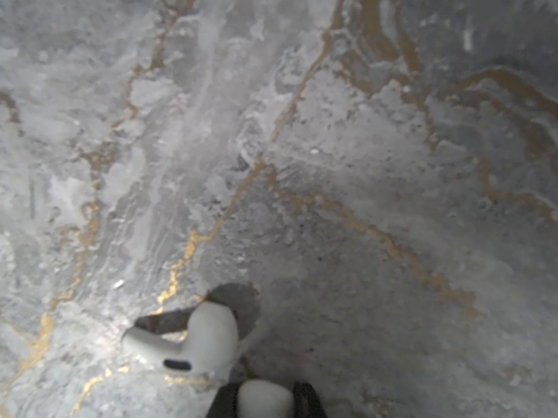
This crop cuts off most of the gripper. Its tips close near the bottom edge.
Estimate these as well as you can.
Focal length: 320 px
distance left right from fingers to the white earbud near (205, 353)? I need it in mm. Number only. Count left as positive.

14

